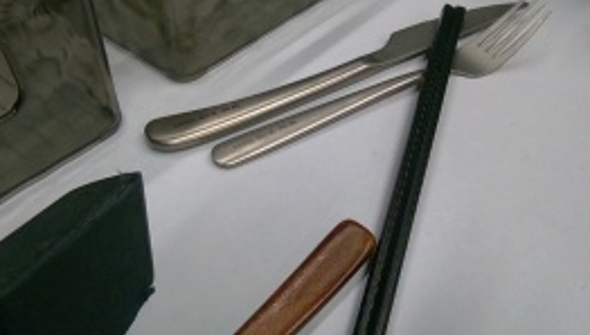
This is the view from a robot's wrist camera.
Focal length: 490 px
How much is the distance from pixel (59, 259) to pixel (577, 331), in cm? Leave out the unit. 16.1
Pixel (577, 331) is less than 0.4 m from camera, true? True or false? True
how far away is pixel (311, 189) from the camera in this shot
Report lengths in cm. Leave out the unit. 19.4
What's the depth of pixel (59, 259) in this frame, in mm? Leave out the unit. 68
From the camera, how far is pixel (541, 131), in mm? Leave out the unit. 222
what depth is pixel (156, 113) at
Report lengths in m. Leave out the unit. 0.218
